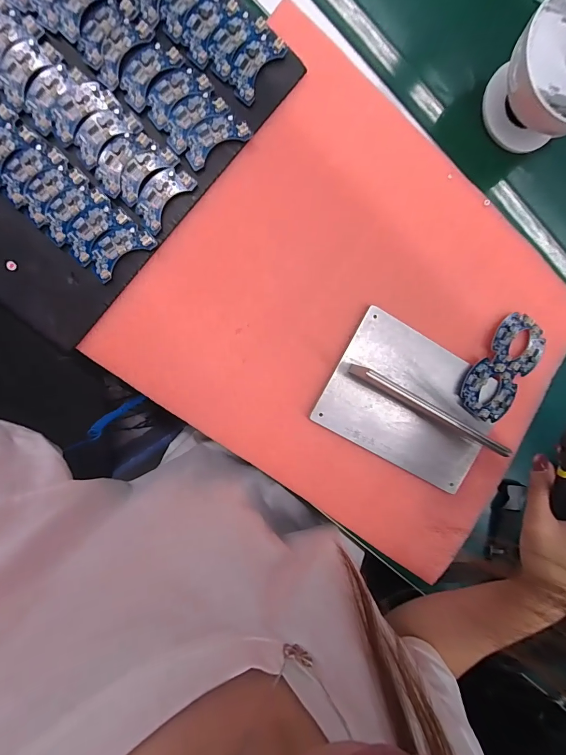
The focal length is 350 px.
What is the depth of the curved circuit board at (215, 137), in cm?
33.6
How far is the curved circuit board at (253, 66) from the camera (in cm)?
33.4
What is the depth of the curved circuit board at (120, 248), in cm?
33.7
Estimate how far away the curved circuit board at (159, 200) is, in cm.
33.6
